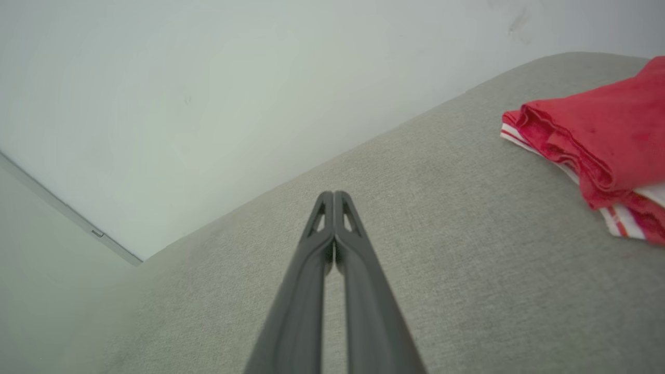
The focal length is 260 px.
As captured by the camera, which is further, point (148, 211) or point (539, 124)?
point (148, 211)

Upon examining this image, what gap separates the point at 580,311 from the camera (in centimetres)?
14.3

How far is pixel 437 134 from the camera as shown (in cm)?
35.8

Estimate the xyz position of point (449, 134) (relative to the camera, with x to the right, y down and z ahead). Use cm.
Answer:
(16.1, -6.8, 34.5)

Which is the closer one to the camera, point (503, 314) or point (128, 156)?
point (503, 314)

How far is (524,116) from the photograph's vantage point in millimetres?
235

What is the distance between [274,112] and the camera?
2.115ft

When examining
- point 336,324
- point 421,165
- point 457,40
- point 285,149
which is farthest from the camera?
point 285,149

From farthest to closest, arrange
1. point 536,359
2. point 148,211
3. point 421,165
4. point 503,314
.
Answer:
point 148,211 → point 421,165 → point 503,314 → point 536,359

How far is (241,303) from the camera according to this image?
0.294 meters

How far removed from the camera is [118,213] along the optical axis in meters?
0.880

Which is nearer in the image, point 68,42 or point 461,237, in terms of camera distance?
point 461,237

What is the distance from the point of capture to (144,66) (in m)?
0.607

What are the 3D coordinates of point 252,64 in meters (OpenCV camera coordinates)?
(-0.183, -0.280, 0.588)

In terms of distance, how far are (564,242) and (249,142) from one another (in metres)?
0.669

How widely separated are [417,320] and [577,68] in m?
0.394

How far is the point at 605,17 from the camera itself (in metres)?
0.495

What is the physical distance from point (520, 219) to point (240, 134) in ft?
2.114

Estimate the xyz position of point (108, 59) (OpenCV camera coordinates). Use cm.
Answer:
(-55.2, -30.8, 60.3)

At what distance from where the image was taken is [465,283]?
18.7cm

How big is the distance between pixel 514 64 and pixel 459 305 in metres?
0.612

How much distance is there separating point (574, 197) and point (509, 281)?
9.0cm

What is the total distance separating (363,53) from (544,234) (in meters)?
0.509
